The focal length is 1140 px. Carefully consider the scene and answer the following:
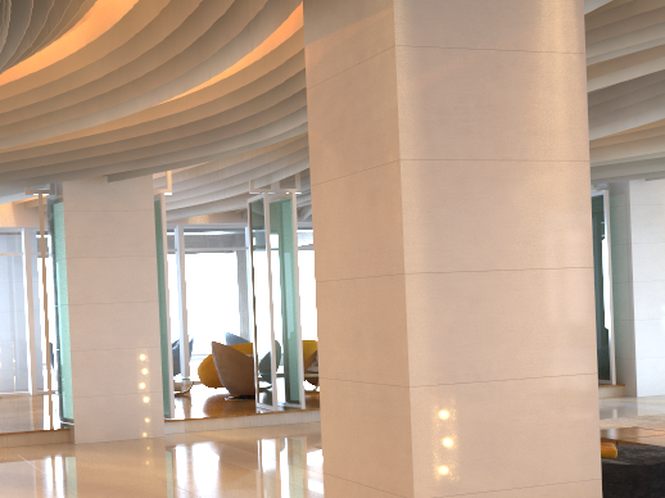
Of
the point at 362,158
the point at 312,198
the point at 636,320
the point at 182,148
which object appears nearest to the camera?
the point at 362,158

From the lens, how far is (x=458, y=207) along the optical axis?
6.47m

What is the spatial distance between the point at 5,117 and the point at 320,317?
17.7 ft

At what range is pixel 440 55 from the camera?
6479mm

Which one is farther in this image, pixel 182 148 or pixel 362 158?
pixel 182 148

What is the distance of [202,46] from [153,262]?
7307 millimetres

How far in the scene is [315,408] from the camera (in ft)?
54.8

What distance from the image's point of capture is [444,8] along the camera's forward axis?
21.3 ft

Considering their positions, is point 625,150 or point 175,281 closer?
point 625,150

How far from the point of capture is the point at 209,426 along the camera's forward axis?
1605cm

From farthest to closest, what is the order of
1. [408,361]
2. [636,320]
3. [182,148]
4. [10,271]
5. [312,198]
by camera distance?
[10,271] > [636,320] > [182,148] > [312,198] > [408,361]

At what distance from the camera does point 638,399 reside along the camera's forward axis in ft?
59.9

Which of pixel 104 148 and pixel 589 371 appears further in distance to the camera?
pixel 104 148

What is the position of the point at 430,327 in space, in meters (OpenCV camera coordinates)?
(0.54, 0.44, 6.35)

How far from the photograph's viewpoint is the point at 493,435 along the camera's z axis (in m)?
6.47

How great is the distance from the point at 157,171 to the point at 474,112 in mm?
8559

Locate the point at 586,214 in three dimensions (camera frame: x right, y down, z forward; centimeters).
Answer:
(148, -19, 682)

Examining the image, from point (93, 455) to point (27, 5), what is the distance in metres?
7.73

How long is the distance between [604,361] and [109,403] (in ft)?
28.0

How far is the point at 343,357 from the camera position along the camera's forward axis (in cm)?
705

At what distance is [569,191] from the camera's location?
22.2ft

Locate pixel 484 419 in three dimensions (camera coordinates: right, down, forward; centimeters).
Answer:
(86, 96, 645)

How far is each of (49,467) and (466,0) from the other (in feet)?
27.1
